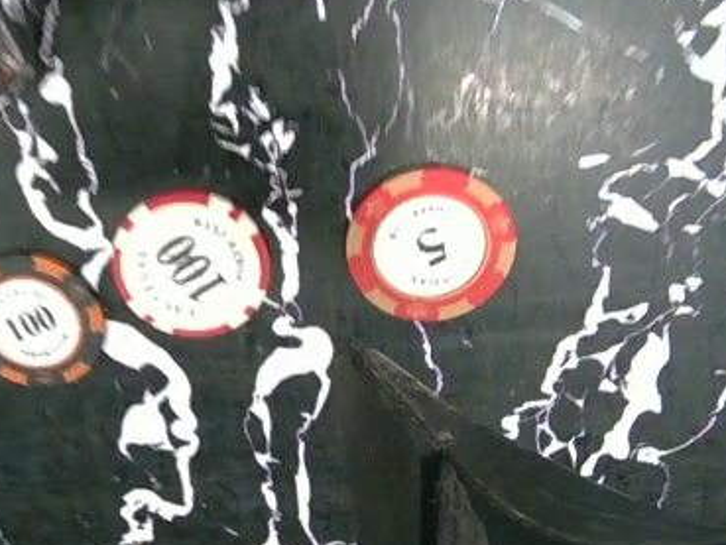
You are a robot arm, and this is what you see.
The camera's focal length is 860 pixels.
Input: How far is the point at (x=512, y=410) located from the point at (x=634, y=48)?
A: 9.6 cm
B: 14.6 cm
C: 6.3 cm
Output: A
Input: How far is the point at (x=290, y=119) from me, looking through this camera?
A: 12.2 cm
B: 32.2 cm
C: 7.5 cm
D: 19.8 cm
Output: D
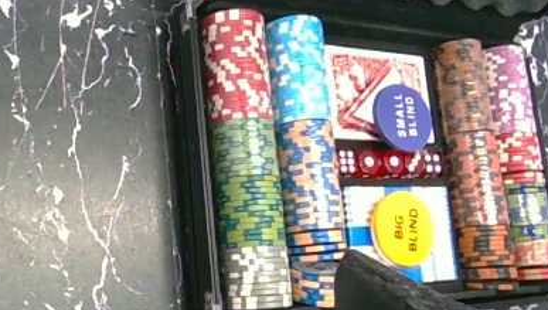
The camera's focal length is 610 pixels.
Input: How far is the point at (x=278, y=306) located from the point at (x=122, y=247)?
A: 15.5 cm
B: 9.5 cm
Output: B
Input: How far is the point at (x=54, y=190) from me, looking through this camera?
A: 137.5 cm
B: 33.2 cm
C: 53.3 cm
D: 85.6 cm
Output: B
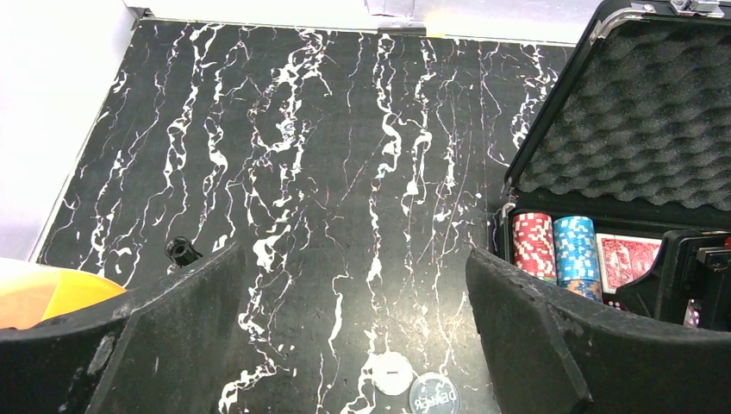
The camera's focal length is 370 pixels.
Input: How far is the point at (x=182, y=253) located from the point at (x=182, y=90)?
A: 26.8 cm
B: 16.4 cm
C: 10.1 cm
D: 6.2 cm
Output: A
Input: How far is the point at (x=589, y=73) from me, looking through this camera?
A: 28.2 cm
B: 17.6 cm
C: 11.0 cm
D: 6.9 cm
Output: A
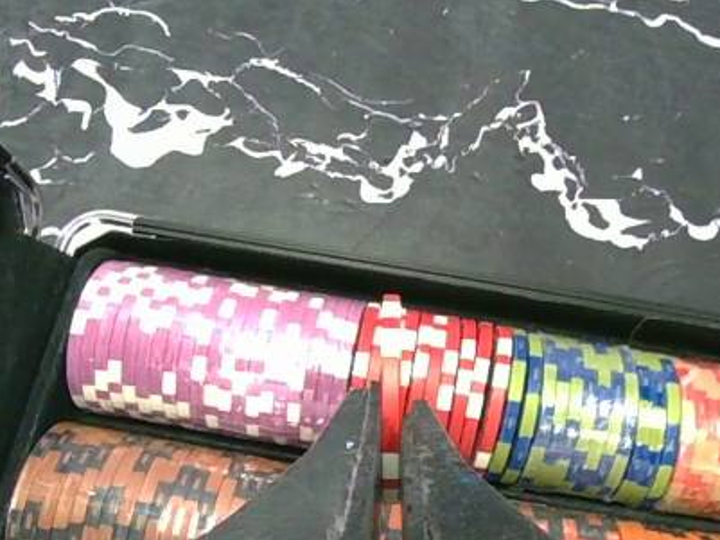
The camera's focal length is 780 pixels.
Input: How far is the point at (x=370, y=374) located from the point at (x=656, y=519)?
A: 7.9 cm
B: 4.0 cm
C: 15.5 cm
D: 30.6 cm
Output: A
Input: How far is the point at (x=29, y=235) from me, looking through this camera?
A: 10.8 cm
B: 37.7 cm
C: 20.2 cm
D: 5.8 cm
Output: C
